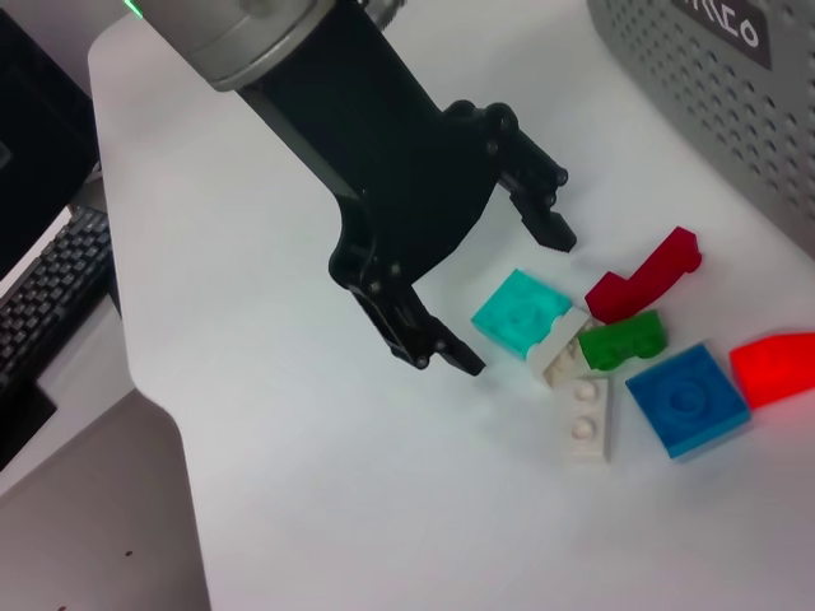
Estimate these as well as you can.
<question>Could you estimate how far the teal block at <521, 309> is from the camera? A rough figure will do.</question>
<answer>0.33 meters</answer>
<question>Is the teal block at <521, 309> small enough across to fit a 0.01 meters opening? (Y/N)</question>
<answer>N</answer>
